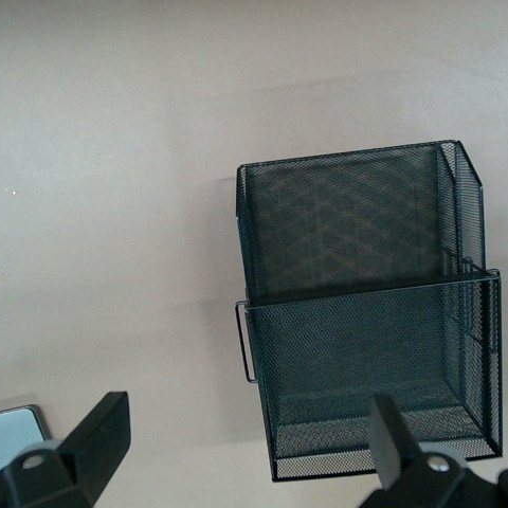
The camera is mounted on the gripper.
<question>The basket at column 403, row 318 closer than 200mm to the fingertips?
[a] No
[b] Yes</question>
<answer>a</answer>
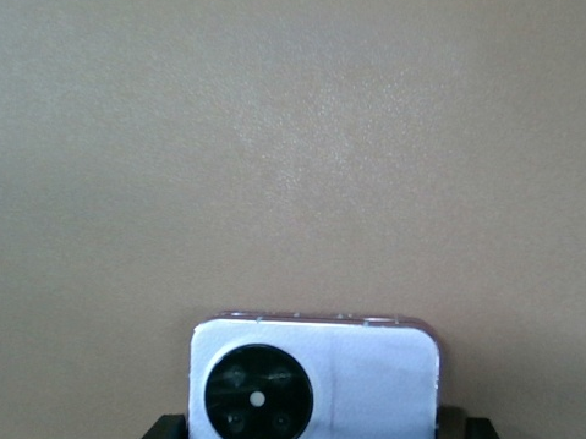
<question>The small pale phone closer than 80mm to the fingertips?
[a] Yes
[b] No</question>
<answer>a</answer>
